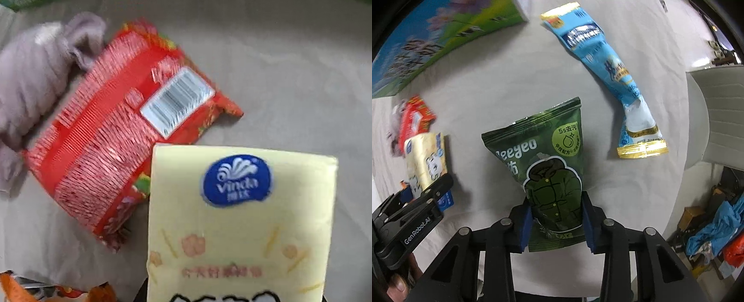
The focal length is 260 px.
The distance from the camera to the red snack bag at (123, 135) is 0.104 m.
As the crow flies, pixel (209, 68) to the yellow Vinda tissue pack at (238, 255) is 0.079 m.
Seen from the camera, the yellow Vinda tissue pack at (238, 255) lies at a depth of 0.070 m.
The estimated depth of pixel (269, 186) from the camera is 0.071 m.
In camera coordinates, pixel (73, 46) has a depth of 0.125 m.
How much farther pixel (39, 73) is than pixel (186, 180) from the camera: 0.043 m.
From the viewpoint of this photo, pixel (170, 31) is 0.118 m away.
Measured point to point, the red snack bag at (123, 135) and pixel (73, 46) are 0.067 m apart.
